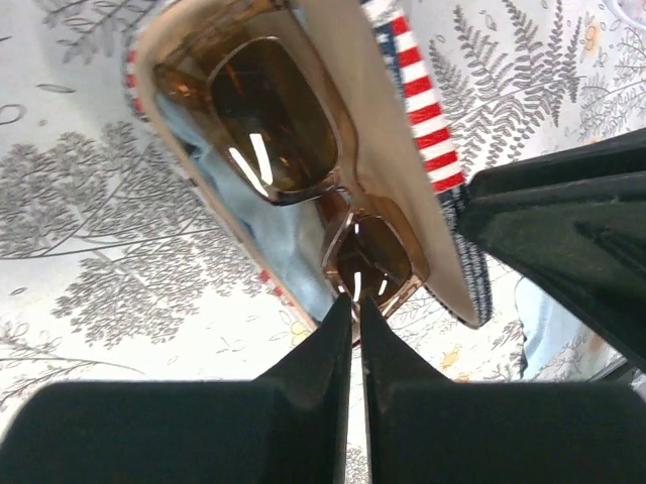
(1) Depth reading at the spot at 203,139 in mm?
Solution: 123
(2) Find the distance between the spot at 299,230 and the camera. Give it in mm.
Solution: 144
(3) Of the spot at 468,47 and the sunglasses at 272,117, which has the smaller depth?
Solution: sunglasses at 272,117
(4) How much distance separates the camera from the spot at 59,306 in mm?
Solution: 164
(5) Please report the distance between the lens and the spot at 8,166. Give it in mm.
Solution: 141
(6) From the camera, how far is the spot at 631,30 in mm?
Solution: 258
